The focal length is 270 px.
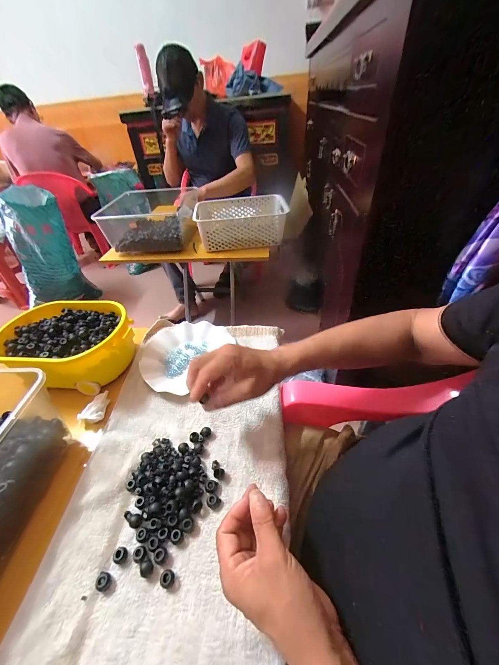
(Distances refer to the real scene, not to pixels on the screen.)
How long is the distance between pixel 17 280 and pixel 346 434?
2029 mm

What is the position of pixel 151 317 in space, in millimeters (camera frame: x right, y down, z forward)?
(-782, -118, 2122)

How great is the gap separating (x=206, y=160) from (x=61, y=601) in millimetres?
1620

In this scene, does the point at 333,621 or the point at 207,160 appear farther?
the point at 207,160

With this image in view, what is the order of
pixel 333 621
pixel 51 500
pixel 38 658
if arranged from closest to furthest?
pixel 333 621
pixel 38 658
pixel 51 500

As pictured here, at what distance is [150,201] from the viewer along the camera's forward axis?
1591mm

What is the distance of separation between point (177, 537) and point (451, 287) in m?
0.695

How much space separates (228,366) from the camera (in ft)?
1.121

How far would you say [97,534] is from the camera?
338 mm

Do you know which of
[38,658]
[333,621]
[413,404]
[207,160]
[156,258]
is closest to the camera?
[333,621]

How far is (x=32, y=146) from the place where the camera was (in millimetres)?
1544

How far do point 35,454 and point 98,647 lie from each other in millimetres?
217

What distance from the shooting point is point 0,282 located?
1.636 metres

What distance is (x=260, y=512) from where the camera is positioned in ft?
0.904

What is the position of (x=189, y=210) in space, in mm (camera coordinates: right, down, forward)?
(-269, -537, 1183)

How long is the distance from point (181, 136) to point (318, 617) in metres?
1.558

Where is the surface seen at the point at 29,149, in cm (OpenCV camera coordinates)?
(-129.9, -107.7, 154.7)

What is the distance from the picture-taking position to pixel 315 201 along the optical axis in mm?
1408

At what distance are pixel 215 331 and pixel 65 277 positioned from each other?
4.461 feet

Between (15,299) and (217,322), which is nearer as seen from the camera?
(217,322)

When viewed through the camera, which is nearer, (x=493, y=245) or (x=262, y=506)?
(x=262, y=506)

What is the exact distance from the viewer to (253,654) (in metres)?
0.259

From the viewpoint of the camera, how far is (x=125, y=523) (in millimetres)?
344
